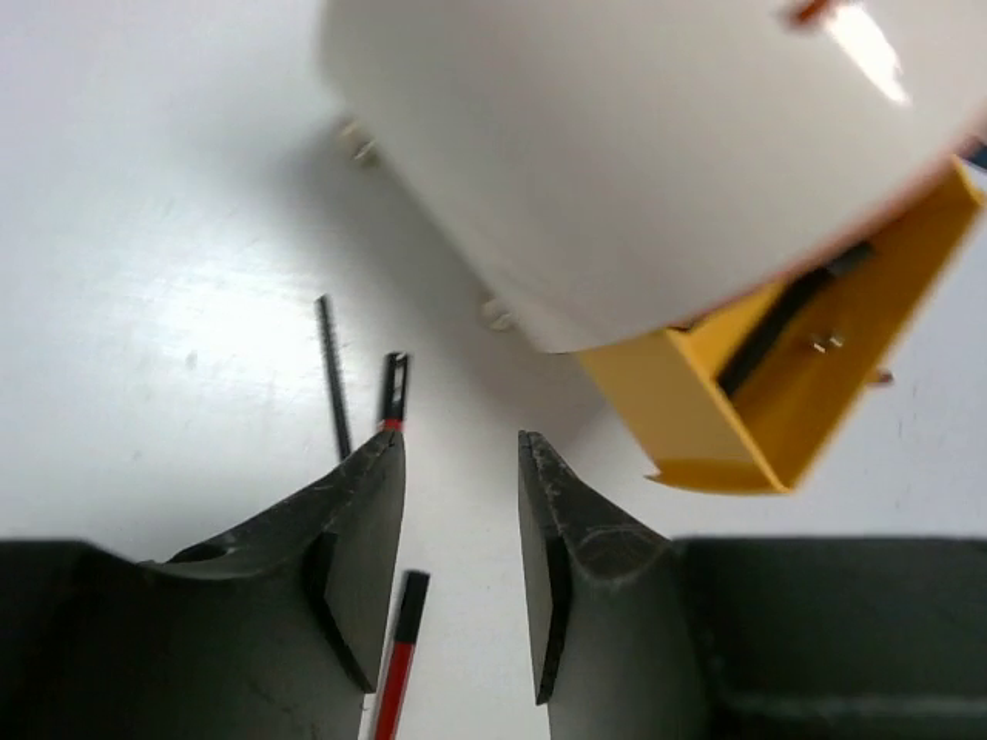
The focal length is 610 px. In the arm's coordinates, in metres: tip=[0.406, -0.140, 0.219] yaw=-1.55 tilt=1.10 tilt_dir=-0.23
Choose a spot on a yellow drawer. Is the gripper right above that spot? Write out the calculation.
Yellow drawer: pixel (869, 296)
Where the gripper would land: (309, 456)
Gap right in the picture ≈ 0.253 m
Gap up in the picture ≈ 0.084 m
Picture right, in the arm's axes = (cos(yaw), sin(yaw)) = (cos(-1.55), sin(-1.55)) = (0.021, -1.000)
Picture up, in the arm's axes = (-sin(yaw), cos(yaw)) = (1.000, 0.021)
Move = gap right * picture right + gap up * picture up = 0.253 * (0.021, -1.000) + 0.084 * (1.000, 0.021) = (0.089, -0.251) m
Target = tip + move = (0.406, -0.140) + (0.089, -0.251) = (0.495, -0.391) m
Length of the move = sqrt(0.089^2 + (-0.251)^2) = 0.266 m
Lined up (within 0.02 m)? 0.266 >= 0.02, so no
